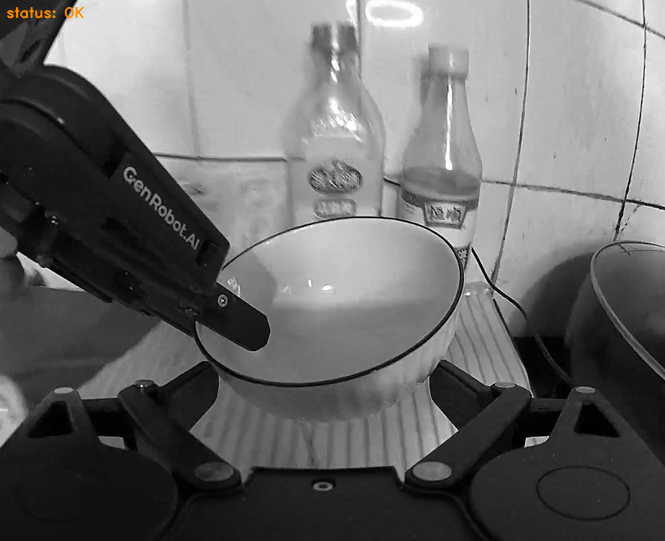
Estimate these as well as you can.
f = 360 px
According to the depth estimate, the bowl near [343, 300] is 7.5 inches from the camera.
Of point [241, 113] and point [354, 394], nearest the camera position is point [354, 394].
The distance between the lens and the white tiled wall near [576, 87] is 10.0 inches.
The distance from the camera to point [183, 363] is 11.0 inches.
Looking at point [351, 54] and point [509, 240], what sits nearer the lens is point [351, 54].
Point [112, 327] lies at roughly 12.3 inches from the camera.
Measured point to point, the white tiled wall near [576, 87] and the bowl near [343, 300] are 11.7 inches apart.
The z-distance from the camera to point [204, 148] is 12.3 inches.
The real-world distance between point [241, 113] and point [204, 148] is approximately 1.9 inches.
